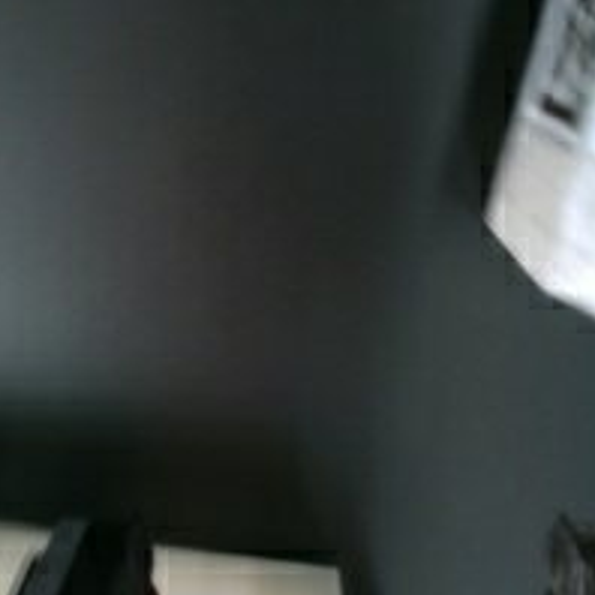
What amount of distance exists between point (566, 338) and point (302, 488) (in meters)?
0.08

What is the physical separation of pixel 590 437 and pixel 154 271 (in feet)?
0.45

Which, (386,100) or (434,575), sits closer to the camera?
(386,100)

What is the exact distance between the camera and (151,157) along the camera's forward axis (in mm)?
125

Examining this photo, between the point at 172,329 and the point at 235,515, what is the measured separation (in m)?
0.04

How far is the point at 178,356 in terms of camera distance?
0.14 m

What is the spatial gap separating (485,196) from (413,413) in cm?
4.2

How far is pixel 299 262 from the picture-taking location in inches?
5.20

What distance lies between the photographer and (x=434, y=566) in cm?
15.5

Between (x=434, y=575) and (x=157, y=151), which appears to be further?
(x=434, y=575)

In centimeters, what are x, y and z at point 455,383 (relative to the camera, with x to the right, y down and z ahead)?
(4.8, 1.5, 14.2)

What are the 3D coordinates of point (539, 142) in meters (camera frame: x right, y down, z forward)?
(0.055, -0.020, 0.106)

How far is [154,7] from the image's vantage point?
0.385 ft

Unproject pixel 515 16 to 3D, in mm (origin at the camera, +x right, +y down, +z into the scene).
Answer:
(56, -41, 121)

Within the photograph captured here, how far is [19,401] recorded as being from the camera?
0.445ft

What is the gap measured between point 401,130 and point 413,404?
0.05 metres

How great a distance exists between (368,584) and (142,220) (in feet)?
0.31

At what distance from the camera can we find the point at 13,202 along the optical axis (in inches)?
4.93

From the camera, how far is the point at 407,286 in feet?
0.44

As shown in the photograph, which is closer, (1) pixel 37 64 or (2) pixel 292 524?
(1) pixel 37 64

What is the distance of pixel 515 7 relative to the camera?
121 mm
